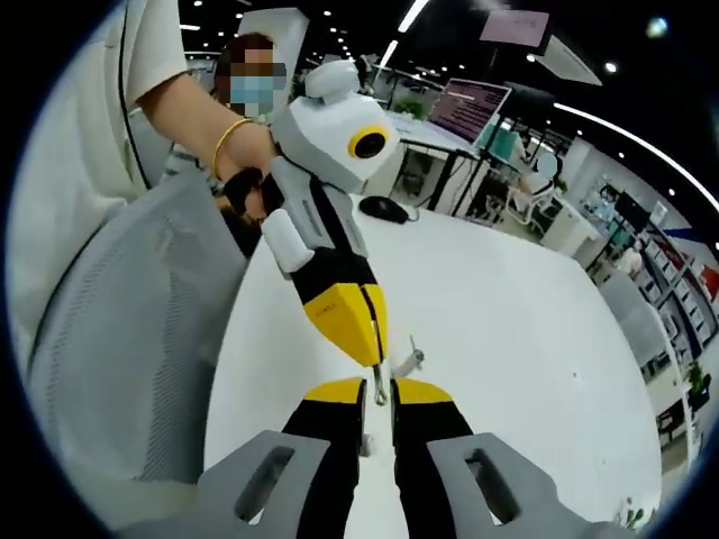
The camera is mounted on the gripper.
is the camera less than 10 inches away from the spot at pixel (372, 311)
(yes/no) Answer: Yes.
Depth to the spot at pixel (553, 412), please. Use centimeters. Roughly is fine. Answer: 24 centimeters.
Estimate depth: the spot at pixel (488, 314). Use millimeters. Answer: 370 millimeters.
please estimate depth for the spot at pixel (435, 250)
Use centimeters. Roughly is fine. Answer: 46 centimeters.
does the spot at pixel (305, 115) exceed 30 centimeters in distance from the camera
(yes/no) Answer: No.
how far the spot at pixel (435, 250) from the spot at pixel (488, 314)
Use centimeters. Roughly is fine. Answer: 17 centimeters.
